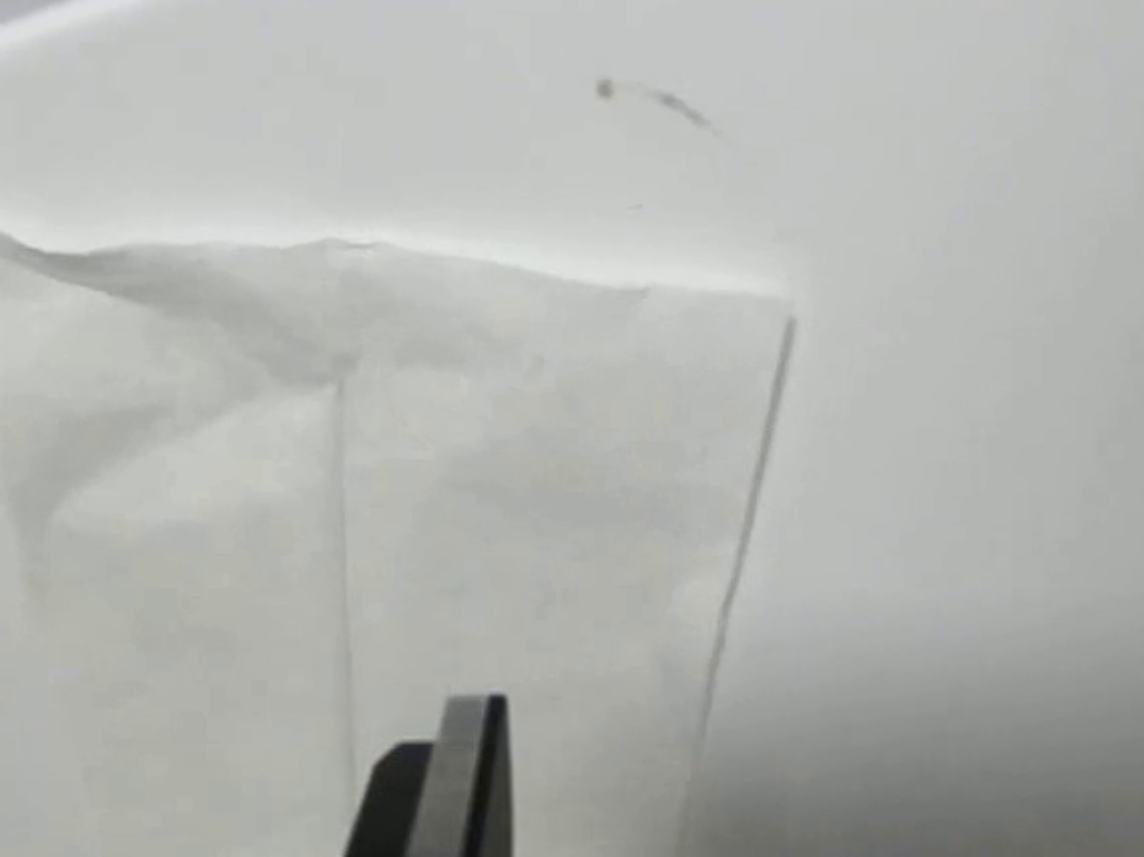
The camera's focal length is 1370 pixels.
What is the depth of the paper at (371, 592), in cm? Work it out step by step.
True size ≈ 15.3 cm
Opposite edges: (23, 572), (722, 613)
Apparent size = √((722 − 23)² + (613 − 572)²) = 700 px
Depth = focal length × true size ÷ apparent size = 1370 × 15.3 ÷ 700 = 29.9 cm
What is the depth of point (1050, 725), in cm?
32.3
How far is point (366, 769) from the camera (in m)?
0.335
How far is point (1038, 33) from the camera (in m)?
0.224
